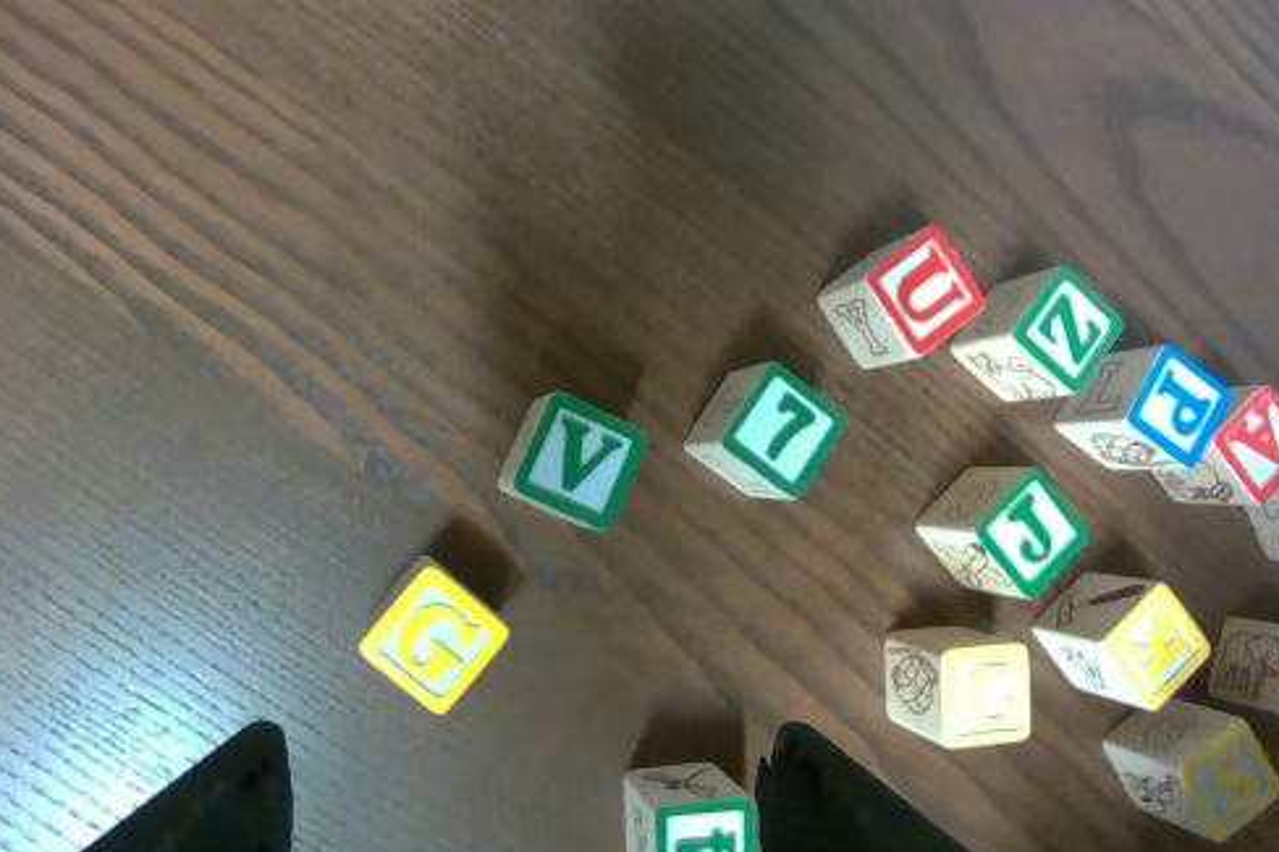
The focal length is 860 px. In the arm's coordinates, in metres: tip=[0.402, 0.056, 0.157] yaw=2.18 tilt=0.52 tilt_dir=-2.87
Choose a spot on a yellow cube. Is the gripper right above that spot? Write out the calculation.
Yellow cube: at (436, 640)
Going straight down, the gripper lands at: (419, 612)
Error right in the picture ≈ 0.004 m
Error up in the picture ≈ -0.008 m
Picture right, in the arm's axes = (cos(yaw), sin(yaw)) = (cos(2.18), sin(2.18)) = (-0.572, 0.820)
Picture up, in the arm's axes = (-sin(yaw), cos(yaw)) = (-0.820, -0.572)
Move = error right × picture right + error up × picture up = 0.004 × (-0.572, 0.820) + (-0.008) × (-0.820, -0.572) = (0.004, 0.008) m
New position = tip + move = (0.402, 0.056) + (0.004, 0.008) = (0.406, 0.064) m
Distance to move = √(0.004² + 0.008²) = 0.009 m
Lined up (within 0.02 m)? 0.009 < 0.02, so yes
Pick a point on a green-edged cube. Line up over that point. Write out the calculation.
Green-edged cube: at (766, 431)
Going straight down, the gripper lands at: (419, 612)
Error right in the picture ≈ 0.098 m
Error up in the picture ≈ 0.051 m
Picture right, in the arm's axes = (cos(yaw), sin(yaw)) = (cos(2.18), sin(2.18)) = (-0.572, 0.820)
Picture up, in the arm's axes = (-sin(yaw), cos(yaw)) = (-0.820, -0.572)
Move = error right × picture right + error up × picture up = 0.098 × (-0.572, 0.820) + 0.051 × (-0.820, -0.572) = (-0.098, 0.051) m
New position = tip + move = (0.402, 0.056) + (-0.098, 0.051) = (0.304, 0.107) m
Distance to move = √((-0.098)² + 0.051²) = 0.110 m
Lined up to begin with (within 0.02 m)? 0.110 ≥ 0.02, so no
